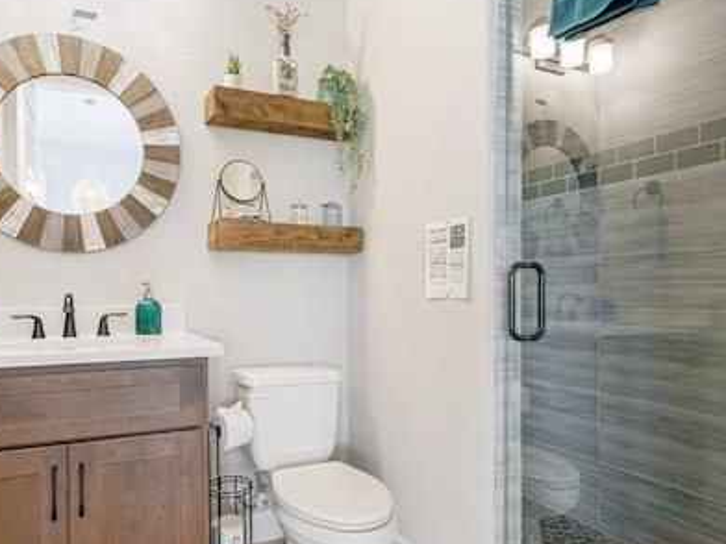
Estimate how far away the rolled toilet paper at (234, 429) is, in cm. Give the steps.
Opposite edges: (227, 406), (240, 447)
Actual span ≈ 16.1 cm
Span in pixels = √((240 − 227)² + (447 − 406)²) = 43 px
Focal length ≈ 540 px
Distance from the camera = focal length × actual span / span in pixels = 540 × 16.1 / 43 = 202.2 cm
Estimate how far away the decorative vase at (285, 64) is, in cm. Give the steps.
Opposite edges: (285, 32), (285, 94)
Actual span ≈ 26.3 cm
Span in pixels = 94 − 32 = 62 px
Distance from the camera = focal length × actual span / span in pixels = 540 × 26.3 / 62 = 229.1 cm
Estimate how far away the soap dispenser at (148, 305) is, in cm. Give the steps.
Opposite edges: (147, 282), (147, 335)
Actual span ≈ 20.7 cm
Span in pixels = 335 − 282 = 53 px
Distance from the camera = focal length × actual span / span in pixels = 540 × 20.7 / 53 = 210.9 cm
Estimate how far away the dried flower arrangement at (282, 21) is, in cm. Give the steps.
Opposite edges: (267, 13), (305, 13)
Actual span ≈ 16.3 cm
Span in pixels = 305 − 267 = 38 px
Distance from the camera = focal length × actual span / span in pixels = 540 × 16.3 / 38 = 231.6 cm
